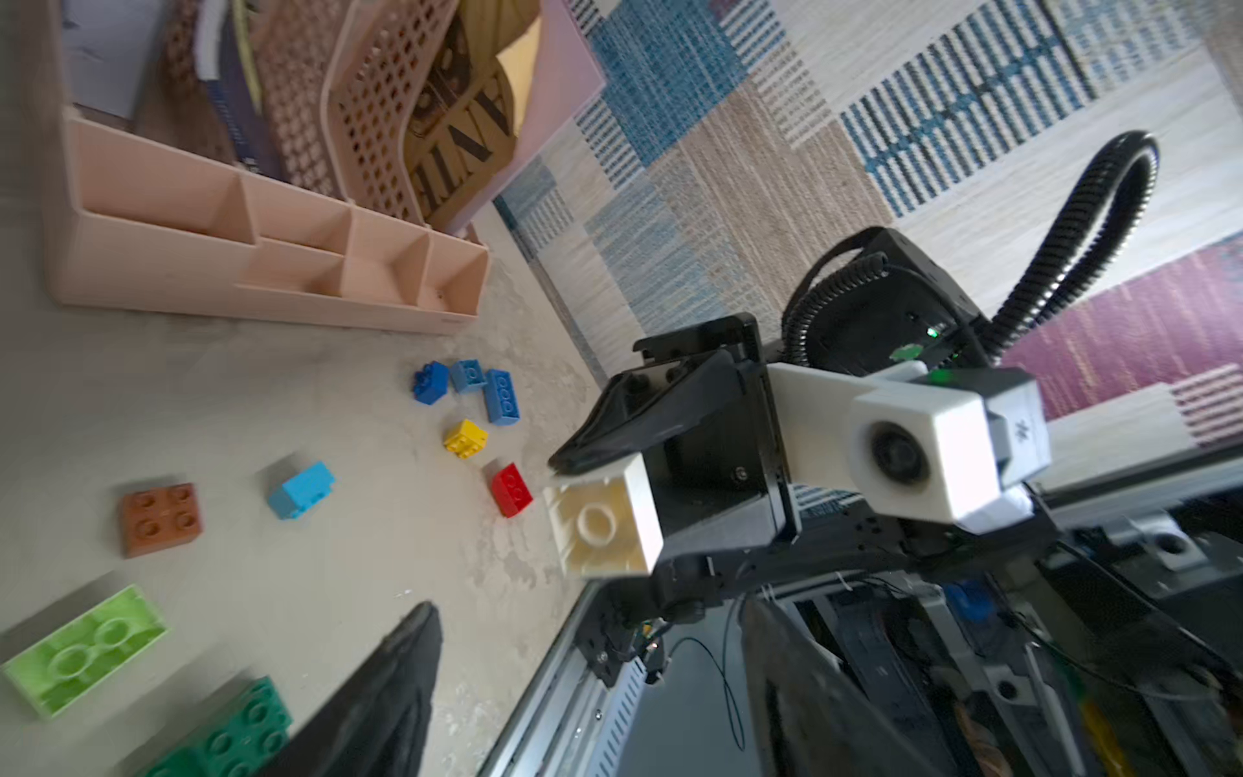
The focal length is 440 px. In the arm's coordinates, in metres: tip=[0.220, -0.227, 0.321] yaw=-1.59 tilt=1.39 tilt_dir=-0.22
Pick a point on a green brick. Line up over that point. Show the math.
Green brick: pixel (92, 645)
Spot straight below the gripper: (182, 776)
Gap right in the image ~ -0.069 m
Gap up in the image ~ 0.038 m
Image right, in the arm's axes = (cos(yaw), sin(yaw)) = (cos(-1.59), sin(-1.59)) = (-0.019, -1.000)
Image up, in the arm's axes = (-sin(yaw), cos(yaw)) = (1.000, -0.019)
Move = gap right * image right + gap up * image up = -0.069 * (-0.019, -1.000) + 0.038 * (1.000, -0.019) = (0.039, 0.068) m
New position = tip + move = (0.220, -0.227) + (0.039, 0.068) = (0.259, -0.159) m
Length of the move = sqrt(0.039**2 + 0.068**2) = 0.078 m
Lined up before the move (within 0.02 m)? 0.078 >= 0.02, so no
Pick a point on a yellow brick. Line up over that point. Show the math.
Yellow brick: pixel (468, 438)
Spot straight below the gripper: (182, 776)
Gap right in the image ~ 0.089 m
Gap up in the image ~ 0.257 m
Image right, in the arm's axes = (cos(yaw), sin(yaw)) = (cos(-1.59), sin(-1.59)) = (-0.019, -1.000)
Image up, in the arm's axes = (-sin(yaw), cos(yaw)) = (1.000, -0.019)
Move = gap right * image right + gap up * image up = 0.089 * (-0.019, -1.000) + 0.257 * (1.000, -0.019) = (0.255, -0.094) m
New position = tip + move = (0.220, -0.227) + (0.255, -0.094) = (0.475, -0.321) m
Length of the move = sqrt(0.255**2 + (-0.094)**2) = 0.272 m
Lined up before the move (within 0.02 m)? 0.272 >= 0.02, so no
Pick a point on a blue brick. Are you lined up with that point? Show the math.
Blue brick: pixel (498, 392)
Spot straight below the gripper: (182, 776)
Gap right in the image ~ 0.112 m
Gap up in the image ~ 0.340 m
Image right, in the arm's axes = (cos(yaw), sin(yaw)) = (cos(-1.59), sin(-1.59)) = (-0.019, -1.000)
Image up, in the arm's axes = (-sin(yaw), cos(yaw)) = (1.000, -0.019)
Move = gap right * image right + gap up * image up = 0.112 * (-0.019, -1.000) + 0.340 * (1.000, -0.019) = (0.338, -0.118) m
New position = tip + move = (0.220, -0.227) + (0.338, -0.118) = (0.558, -0.345) m
Length of the move = sqrt(0.338**2 + (-0.118)**2) = 0.358 m
Lined up (within 0.02 m)? 0.358 >= 0.02, so no
